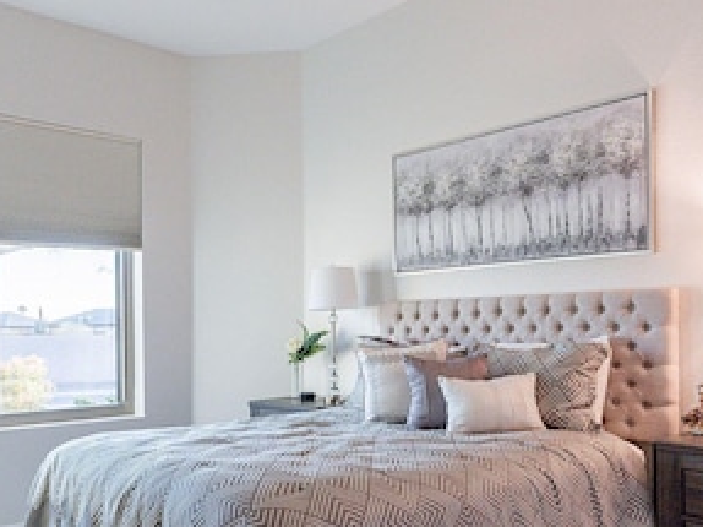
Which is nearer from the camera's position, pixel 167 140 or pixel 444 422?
pixel 444 422

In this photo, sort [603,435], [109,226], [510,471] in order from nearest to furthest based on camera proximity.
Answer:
[510,471] → [603,435] → [109,226]

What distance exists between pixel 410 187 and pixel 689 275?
1547 mm

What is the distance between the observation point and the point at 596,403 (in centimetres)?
313

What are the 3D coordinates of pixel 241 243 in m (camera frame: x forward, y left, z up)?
(4.82, 0.75, 0.12)

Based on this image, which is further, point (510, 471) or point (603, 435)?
point (603, 435)

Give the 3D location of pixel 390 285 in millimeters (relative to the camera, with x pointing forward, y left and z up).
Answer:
(4360, -209, -149)

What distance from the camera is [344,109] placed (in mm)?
4674

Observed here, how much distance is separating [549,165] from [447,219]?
61 centimetres

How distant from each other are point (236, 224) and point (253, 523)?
331 cm

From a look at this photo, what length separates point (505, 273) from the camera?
3.85 meters

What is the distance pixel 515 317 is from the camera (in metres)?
3.68

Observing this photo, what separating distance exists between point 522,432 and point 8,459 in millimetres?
2821

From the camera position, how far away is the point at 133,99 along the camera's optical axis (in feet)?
15.3

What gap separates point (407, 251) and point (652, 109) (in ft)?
4.56

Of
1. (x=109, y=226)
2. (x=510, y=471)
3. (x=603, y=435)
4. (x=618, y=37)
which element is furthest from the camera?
(x=109, y=226)

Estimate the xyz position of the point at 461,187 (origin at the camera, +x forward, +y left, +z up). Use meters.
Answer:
(4.03, -0.55, 0.37)

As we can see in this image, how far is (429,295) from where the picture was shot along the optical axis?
417cm

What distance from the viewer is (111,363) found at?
4.54 m

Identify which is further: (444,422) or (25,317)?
(25,317)

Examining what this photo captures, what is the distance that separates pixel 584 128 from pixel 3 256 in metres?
3.15

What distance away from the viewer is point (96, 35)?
4.50 m

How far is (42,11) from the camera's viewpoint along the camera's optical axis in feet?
13.8
